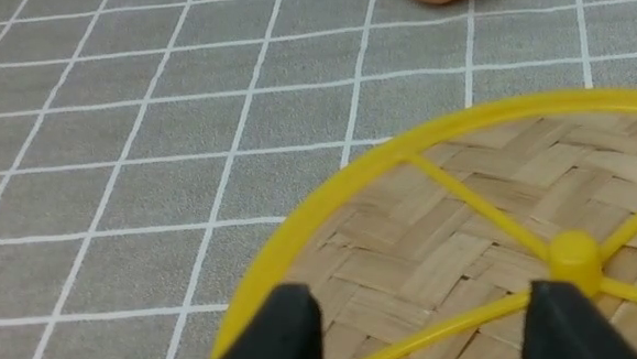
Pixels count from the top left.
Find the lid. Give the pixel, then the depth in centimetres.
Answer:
(574,249), 28.3 cm
